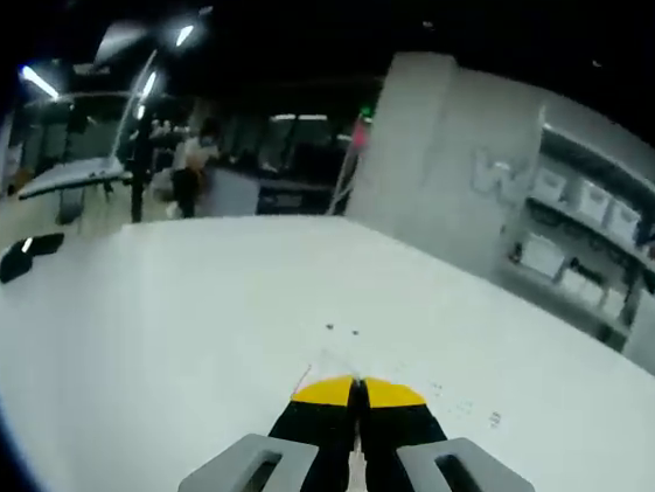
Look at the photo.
[request] Depth-wise, which is further back, point (457, 185) or point (187, 416)?
[reply] I'd go with point (457, 185).
[request] which one closer to camera, point (525, 188) or the broad white bench near (172, 324)?
[reply] The nearer one is the broad white bench near (172, 324).
[request] Is point (485, 163) less than 12 ft away from where the picture was taken?
[reply] yes
[request] Tell which is farther away: point (460, 126) or point (443, 385).
[reply] Point (460, 126) is farther.
[request] Point (384, 101) is how far from the camera?
[reply] About 7.9 ft.
[request] Taking depth into account, what's the distance between the broad white bench near (172, 324) and point (443, 385)?
[reply] It's about 1.1 ft.
